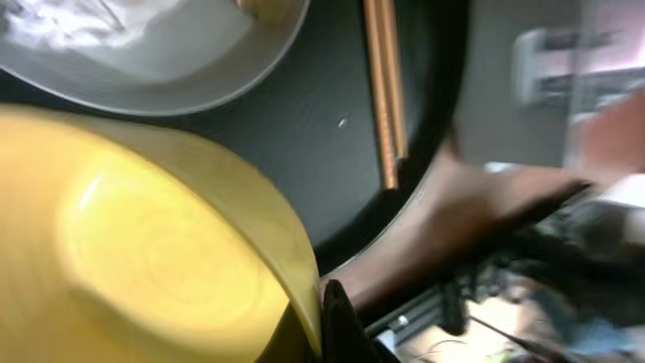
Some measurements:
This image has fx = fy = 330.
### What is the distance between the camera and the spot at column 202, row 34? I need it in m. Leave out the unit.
0.193

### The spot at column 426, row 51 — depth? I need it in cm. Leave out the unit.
28.4

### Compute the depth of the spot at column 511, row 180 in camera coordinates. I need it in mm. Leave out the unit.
416

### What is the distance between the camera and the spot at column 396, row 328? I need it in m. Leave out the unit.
0.348

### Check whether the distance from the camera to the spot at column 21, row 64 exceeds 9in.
no

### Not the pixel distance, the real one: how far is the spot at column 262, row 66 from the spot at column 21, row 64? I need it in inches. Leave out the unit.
4.5

